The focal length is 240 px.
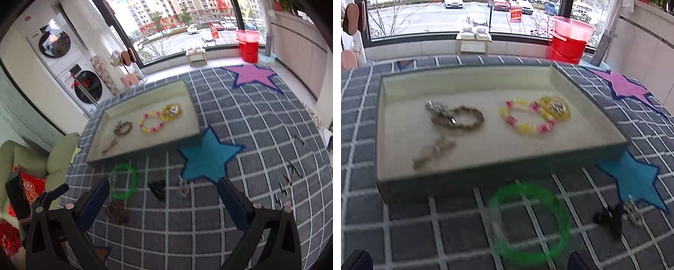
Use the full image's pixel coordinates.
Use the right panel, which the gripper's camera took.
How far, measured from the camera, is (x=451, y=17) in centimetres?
182.2

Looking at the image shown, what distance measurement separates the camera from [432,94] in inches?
13.02

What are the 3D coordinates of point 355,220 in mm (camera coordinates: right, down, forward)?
(-132, 71, 163)

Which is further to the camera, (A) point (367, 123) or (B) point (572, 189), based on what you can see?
(A) point (367, 123)

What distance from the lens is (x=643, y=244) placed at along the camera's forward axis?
195 mm

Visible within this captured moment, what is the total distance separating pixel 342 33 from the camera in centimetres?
130.1

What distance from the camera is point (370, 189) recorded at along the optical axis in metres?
0.192

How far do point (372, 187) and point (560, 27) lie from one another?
194.7 cm

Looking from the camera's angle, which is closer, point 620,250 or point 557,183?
point 620,250

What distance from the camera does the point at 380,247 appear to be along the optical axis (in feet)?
0.494

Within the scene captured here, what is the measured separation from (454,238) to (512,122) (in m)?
0.160

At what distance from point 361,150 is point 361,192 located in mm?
62

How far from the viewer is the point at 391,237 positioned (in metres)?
0.160

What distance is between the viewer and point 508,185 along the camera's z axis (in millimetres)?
225

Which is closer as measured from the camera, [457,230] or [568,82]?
[457,230]

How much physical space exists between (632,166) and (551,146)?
12.0 cm

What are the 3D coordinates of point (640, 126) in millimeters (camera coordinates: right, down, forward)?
(241, -27, 376)
